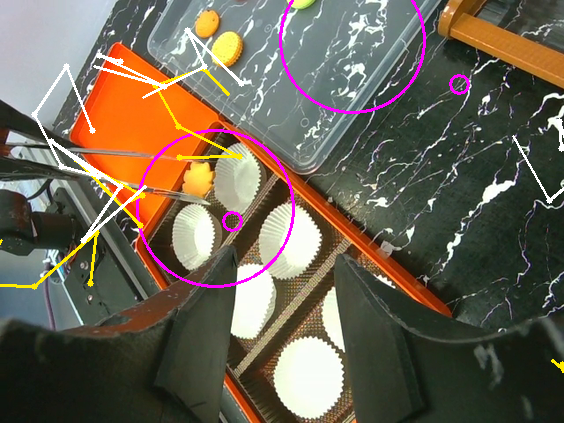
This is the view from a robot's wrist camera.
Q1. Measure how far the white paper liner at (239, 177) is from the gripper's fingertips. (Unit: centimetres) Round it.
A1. 27 cm.

